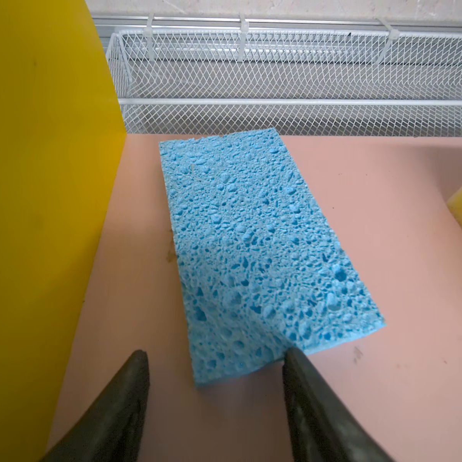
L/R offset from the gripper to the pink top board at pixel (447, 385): right 89 mm
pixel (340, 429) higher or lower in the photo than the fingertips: lower
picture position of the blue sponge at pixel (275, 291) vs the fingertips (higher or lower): higher
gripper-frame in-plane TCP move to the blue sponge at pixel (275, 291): right 23 mm and up 18 mm
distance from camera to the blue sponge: 103 mm
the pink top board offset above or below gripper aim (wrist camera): down 11 mm
